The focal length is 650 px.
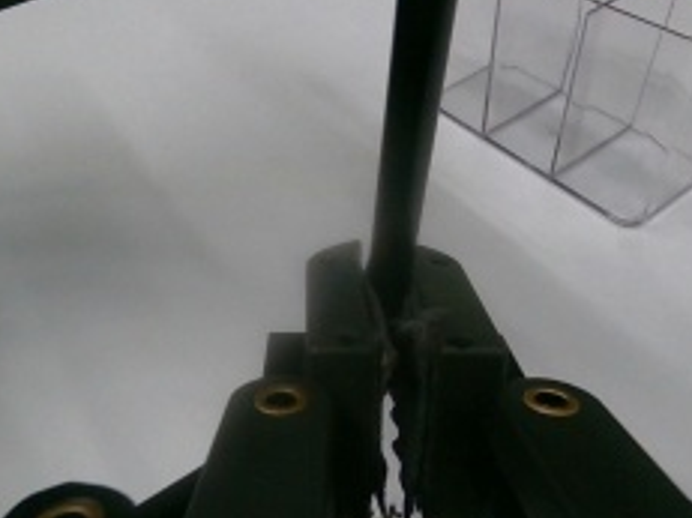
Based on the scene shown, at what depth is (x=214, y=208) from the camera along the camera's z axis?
30.1 cm

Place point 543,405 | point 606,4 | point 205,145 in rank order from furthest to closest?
point 205,145
point 606,4
point 543,405

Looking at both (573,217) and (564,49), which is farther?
(573,217)

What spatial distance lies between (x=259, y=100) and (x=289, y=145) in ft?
0.145

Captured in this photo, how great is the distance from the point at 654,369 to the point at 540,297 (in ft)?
0.154

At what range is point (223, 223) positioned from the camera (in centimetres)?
29.5

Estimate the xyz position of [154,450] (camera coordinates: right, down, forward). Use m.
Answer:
(-0.067, 0.067, 0.222)

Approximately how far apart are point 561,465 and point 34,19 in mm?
484

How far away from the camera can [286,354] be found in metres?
0.088

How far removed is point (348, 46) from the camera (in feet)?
1.271

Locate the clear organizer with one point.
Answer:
(615,73)

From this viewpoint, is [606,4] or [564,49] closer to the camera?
[606,4]

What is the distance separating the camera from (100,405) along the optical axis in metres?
0.234

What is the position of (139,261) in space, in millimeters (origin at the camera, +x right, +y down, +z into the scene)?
(-91, 1, 281)

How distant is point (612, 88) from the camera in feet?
0.806

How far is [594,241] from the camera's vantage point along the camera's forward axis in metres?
0.274

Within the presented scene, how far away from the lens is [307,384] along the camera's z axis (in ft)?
0.242
